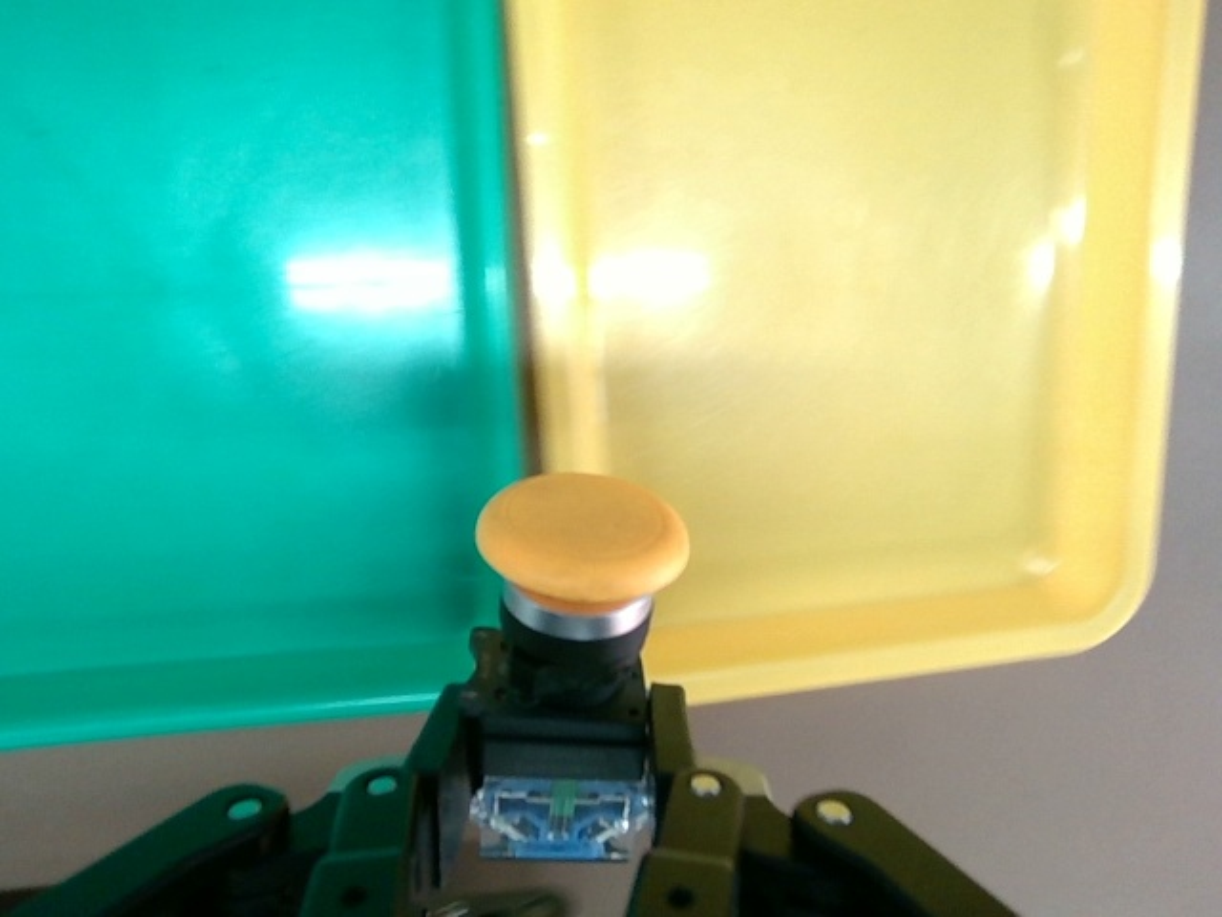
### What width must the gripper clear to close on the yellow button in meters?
0.039 metres wide.

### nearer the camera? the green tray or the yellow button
Closer: the yellow button

